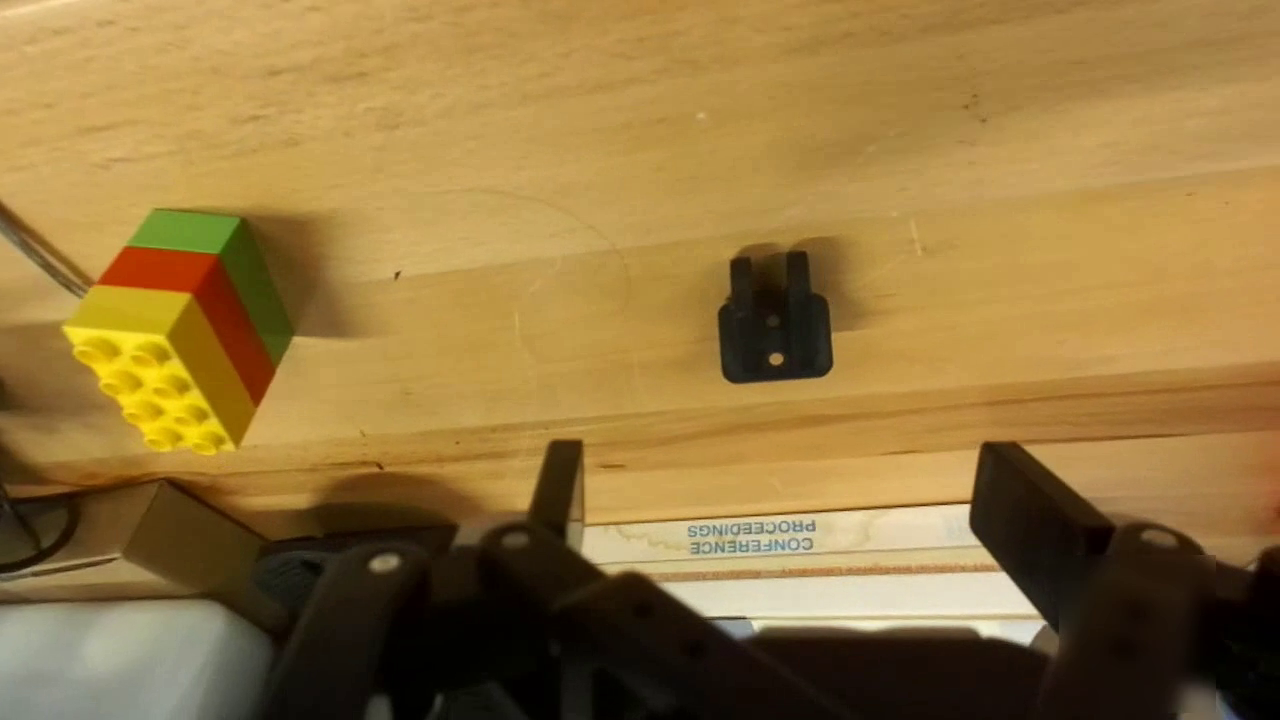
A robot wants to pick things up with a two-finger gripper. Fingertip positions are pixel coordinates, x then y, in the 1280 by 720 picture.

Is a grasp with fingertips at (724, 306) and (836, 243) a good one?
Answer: No

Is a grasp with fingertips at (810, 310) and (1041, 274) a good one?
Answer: No

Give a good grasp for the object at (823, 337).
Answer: [[687, 309], [857, 293]]

